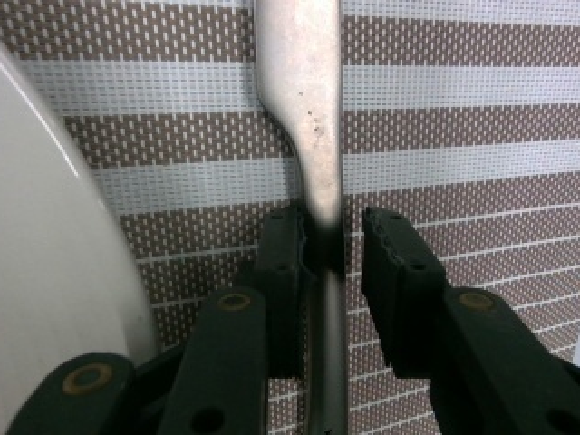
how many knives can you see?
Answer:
just one
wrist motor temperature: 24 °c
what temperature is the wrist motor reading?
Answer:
the wrist motor is reading 24 °c.
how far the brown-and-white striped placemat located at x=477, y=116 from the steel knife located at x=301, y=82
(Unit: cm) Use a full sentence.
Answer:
The brown-and-white striped placemat located at x=477, y=116 and the steel knife located at x=301, y=82 sit about 6.4 cm from each other.
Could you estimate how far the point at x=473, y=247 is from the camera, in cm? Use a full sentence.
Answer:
The point at x=473, y=247 is at a depth of 12.9 cm.
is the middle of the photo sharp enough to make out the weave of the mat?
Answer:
yes, fairly sharp
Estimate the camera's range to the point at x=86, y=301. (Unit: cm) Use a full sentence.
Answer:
The depth of the point at x=86, y=301 is 6.2 cm.
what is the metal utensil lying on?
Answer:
a striped woven placemat
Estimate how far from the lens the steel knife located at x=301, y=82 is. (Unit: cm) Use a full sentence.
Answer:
The camera is separated from the steel knife located at x=301, y=82 by 8.0 cm.
